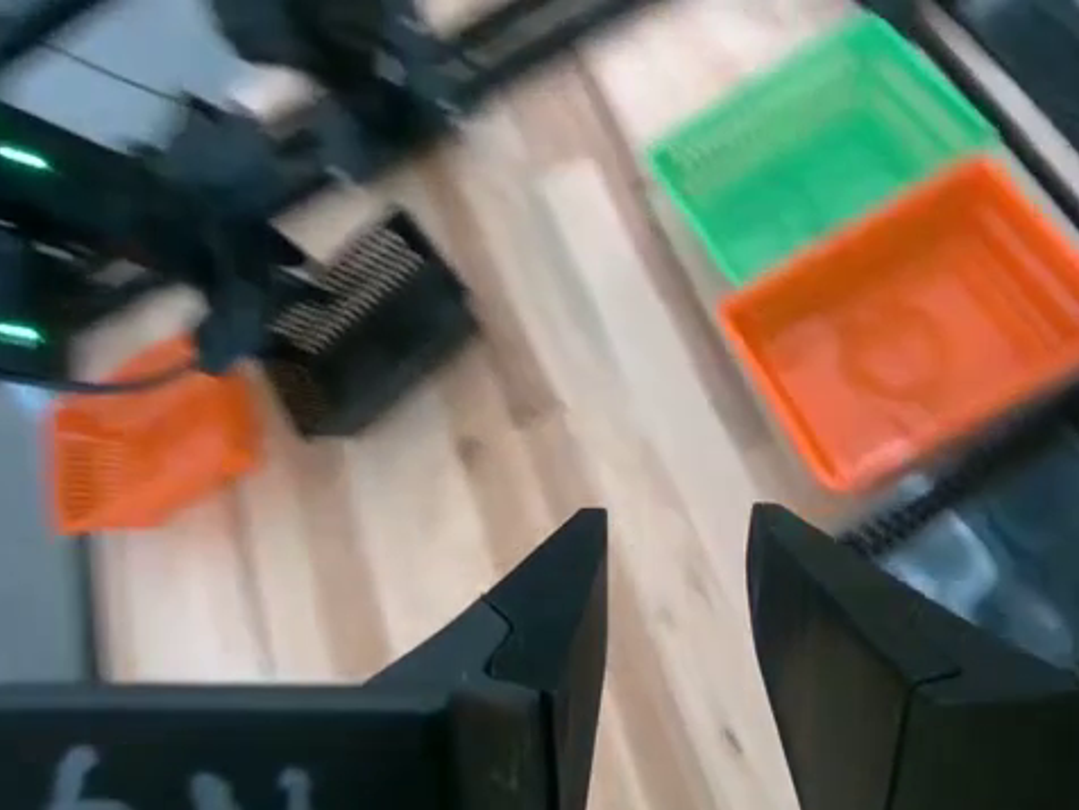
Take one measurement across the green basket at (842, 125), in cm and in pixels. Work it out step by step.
True size ≈ 15.8 cm
Opposite edges: (689, 222), (936, 71)
Size in the image = √((936 − 689)² + (222 − 71)²) = 289 px
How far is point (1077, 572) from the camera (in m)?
0.353
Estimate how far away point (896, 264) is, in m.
0.402
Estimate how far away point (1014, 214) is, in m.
0.353
